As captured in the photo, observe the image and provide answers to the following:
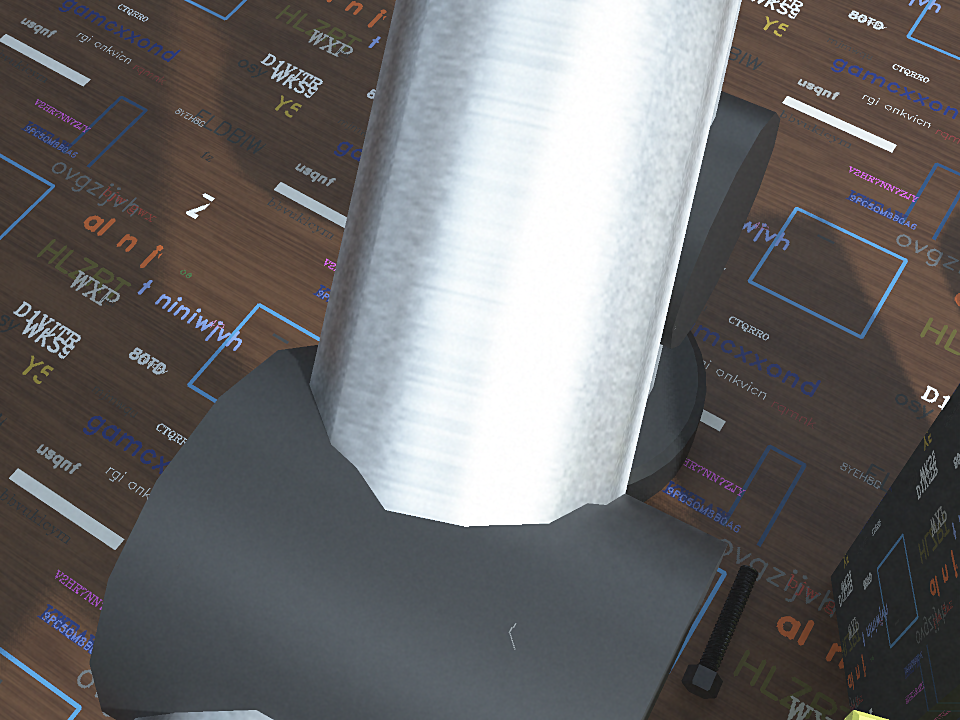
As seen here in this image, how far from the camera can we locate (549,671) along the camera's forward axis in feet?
0.631

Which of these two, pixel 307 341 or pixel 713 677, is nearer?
pixel 713 677

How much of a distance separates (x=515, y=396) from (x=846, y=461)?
1.192 feet

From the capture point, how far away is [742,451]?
1.759ft

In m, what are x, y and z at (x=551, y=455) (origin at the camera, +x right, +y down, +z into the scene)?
(0.012, 0.016, 0.208)

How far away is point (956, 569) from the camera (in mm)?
370

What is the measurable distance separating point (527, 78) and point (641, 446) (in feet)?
1.021

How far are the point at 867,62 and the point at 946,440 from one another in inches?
13.00

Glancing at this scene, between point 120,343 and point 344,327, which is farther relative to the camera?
point 120,343

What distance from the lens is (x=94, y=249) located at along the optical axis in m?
0.592

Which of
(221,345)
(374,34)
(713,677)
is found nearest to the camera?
(713,677)

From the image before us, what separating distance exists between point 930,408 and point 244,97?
36.7 centimetres

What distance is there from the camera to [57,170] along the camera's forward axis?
61.7 cm

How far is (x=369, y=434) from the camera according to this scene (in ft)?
0.687

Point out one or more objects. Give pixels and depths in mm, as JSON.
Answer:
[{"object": "bolt", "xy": [708, 665], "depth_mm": 480}]

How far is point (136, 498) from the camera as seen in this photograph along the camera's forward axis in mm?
527

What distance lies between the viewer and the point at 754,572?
499 millimetres

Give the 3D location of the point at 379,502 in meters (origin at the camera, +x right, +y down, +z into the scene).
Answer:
(-0.017, 0.024, 0.207)
